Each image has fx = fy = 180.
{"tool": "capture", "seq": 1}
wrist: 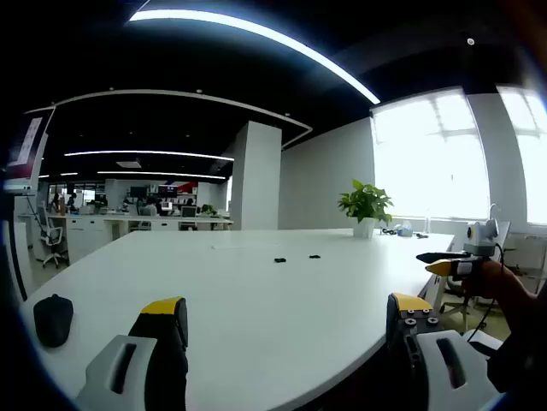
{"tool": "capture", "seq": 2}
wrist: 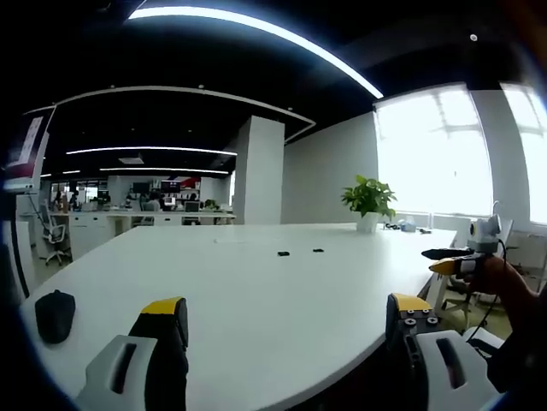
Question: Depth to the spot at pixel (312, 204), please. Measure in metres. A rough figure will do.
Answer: 3.4 metres

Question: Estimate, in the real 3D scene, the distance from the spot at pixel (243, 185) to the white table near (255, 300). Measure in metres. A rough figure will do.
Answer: 2.7 metres

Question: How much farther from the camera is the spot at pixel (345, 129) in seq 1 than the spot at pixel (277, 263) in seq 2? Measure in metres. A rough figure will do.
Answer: 2.3 metres

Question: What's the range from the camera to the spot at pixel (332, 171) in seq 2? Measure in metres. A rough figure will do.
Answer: 3.0 metres

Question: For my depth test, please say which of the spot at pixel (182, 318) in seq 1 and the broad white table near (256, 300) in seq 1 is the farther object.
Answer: The broad white table near (256, 300) in seq 1

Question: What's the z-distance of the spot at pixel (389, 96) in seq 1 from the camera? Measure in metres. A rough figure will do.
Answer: 1.9 metres

